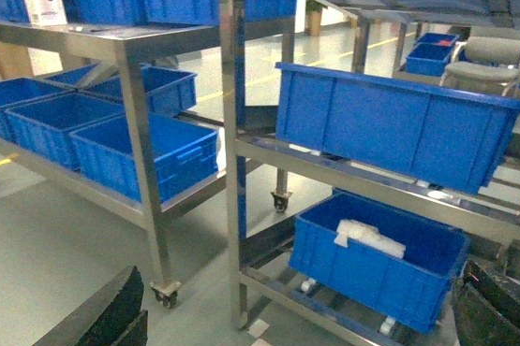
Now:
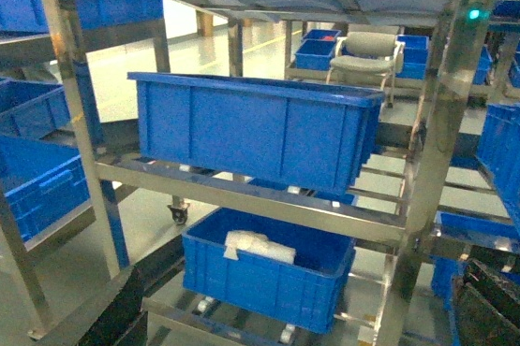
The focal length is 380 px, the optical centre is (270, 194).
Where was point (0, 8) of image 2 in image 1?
[166, 4]
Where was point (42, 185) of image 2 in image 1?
[179, 157]
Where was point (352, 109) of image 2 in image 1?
[499, 110]
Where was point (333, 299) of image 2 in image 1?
[439, 301]
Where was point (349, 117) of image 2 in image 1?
[495, 117]
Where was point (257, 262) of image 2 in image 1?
[366, 252]
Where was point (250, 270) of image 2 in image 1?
[358, 259]
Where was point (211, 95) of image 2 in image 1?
[353, 88]
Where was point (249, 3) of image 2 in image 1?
[390, 3]
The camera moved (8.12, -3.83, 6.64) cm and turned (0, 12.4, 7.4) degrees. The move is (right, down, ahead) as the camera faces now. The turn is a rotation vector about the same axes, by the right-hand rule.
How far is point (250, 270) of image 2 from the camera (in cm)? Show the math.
Match in image 1: (358, 259)
Lens distortion: small
Corrected for the turn = (358, 259) rotated by (0, -12.4, -7.4) degrees = (282, 251)
Shift in x = 282 − 250 = 32 px
Pixels from centre = 282 − 270 = 12 px
Depth = (focal length × move right − pixels from centre × move ahead) / shift = (380 × 8.12 − 12 × 6.64) / 32 = (3085.6 − 79.68) / 32 = 3005.92 / 32 = 93.9 cm
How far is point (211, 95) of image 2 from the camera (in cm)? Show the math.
Match in image 1: (353, 88)
Lens distortion: small
Corrected for the turn = (353, 88) rotated by (0, -12.4, -7.4) degrees = (256, 86)
Shift in x = 256 − 211 = 45 px
Pixels from centre = 256 − 270 = -14 px
Depth = (focal length × move right − pixels from centre × move ahead) / shift = (380 × 8.12 − (-14) × 6.64) / 45 = (3085.6 − (-92.96)) / 45 = 3178.56 / 45 = 70.6 cm
